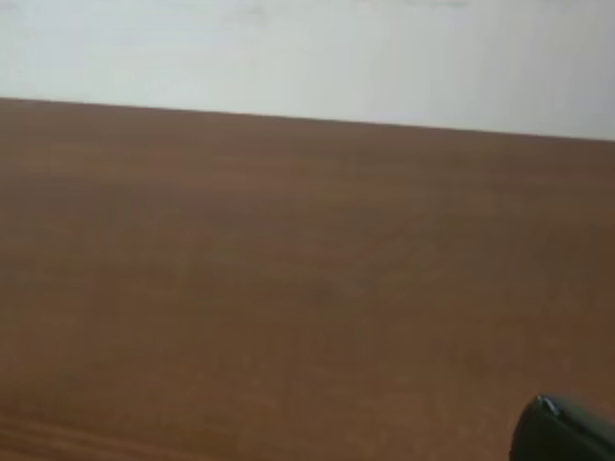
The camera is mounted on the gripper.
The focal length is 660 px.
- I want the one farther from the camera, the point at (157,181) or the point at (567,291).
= point at (157,181)
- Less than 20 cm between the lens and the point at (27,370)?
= No.
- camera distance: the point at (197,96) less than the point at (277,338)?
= No.
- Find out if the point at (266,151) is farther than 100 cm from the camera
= No.
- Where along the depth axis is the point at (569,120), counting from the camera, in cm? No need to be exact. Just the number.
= 62
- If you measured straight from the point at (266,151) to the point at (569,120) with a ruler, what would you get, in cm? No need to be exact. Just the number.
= 27
